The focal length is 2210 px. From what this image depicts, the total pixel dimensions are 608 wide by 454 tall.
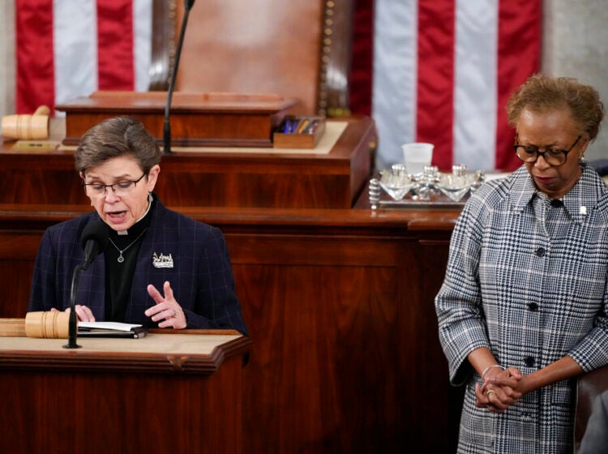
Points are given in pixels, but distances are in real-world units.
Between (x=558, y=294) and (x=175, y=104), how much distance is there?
313cm

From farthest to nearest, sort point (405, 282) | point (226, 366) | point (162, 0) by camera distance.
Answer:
1. point (162, 0)
2. point (405, 282)
3. point (226, 366)

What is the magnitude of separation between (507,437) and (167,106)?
8.95 ft

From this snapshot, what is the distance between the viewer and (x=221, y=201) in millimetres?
7914

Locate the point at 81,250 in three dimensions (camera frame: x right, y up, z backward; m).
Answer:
(-0.61, -0.06, -6.05)

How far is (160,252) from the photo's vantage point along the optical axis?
603 centimetres

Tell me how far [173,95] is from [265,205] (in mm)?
1451

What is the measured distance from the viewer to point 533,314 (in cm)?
571

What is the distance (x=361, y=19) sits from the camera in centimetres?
1160

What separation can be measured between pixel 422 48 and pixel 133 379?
6674mm

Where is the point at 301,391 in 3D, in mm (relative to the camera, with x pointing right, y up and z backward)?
(-10, -566, -7637)

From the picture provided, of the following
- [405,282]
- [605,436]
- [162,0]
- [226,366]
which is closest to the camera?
[605,436]

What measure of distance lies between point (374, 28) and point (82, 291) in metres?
5.80

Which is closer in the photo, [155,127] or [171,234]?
[171,234]

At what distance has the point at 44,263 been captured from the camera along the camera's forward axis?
6.07 meters

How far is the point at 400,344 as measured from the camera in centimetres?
751

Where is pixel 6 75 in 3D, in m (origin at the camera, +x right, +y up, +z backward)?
(-1.64, 0.83, -12.21)

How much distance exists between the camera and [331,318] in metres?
7.56

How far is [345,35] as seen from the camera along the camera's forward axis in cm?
1112

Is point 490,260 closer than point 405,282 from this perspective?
Yes

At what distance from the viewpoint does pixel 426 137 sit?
11.7 metres

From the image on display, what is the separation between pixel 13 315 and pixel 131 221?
1.88 meters

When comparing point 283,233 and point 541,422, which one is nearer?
point 541,422
